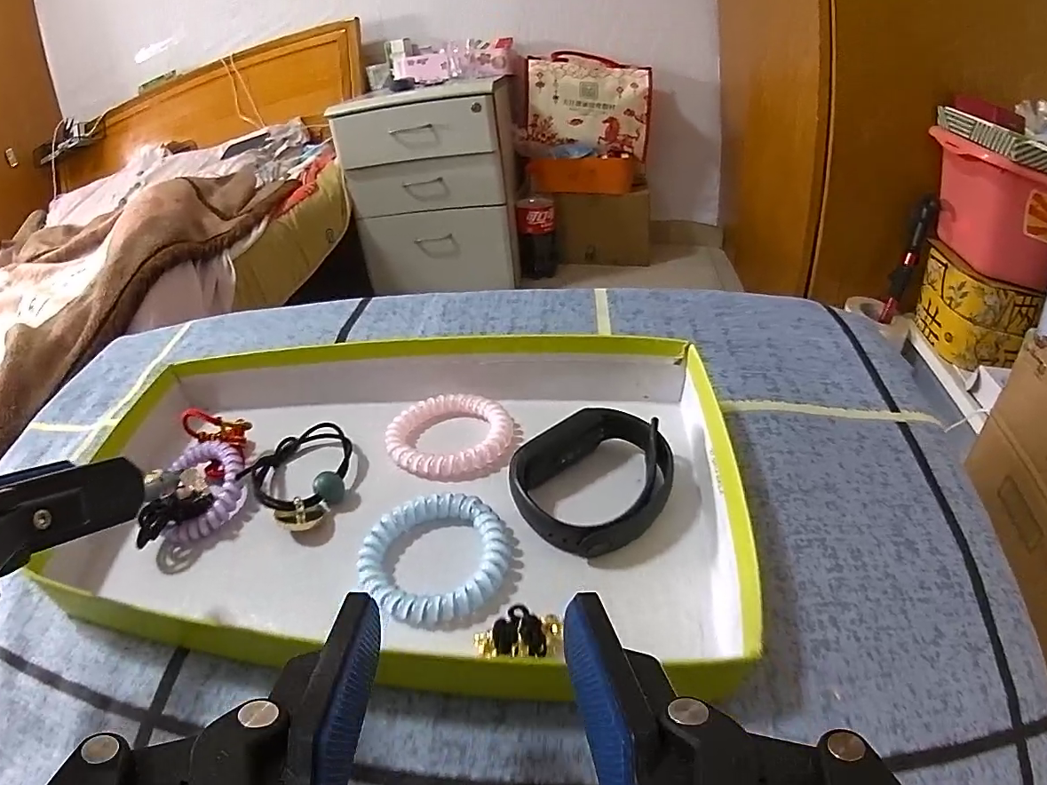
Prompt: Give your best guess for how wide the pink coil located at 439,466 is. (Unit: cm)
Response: 5.5 centimetres.

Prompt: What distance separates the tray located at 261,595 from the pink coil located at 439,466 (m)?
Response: 0.086 metres.

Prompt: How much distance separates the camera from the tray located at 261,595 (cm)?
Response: 19.2 centimetres.

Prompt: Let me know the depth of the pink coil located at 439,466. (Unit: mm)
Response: 220 millimetres.

